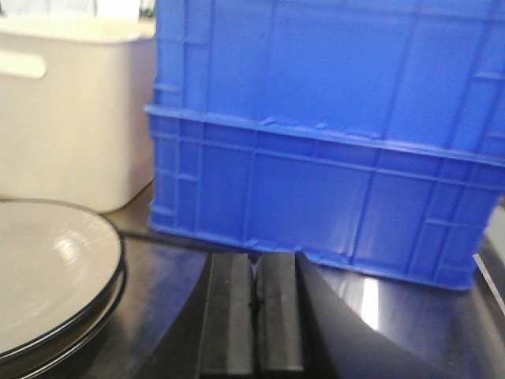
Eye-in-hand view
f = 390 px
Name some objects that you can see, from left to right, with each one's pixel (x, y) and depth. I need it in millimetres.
- white plate: [56, 259]; 378 mm
- white plastic bin: [74, 90]; 476 mm
- blue plastic crate: [386, 208]; 453 mm
- blue plastic crate: [415, 72]; 395 mm

